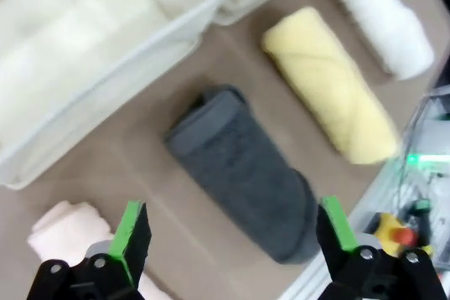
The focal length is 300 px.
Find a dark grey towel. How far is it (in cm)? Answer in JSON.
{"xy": [218, 142], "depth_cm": 28.2}
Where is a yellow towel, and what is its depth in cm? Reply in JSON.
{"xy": [307, 52], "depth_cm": 33.9}
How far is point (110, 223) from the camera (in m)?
0.298
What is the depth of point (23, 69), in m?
0.280
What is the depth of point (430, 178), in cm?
65.7
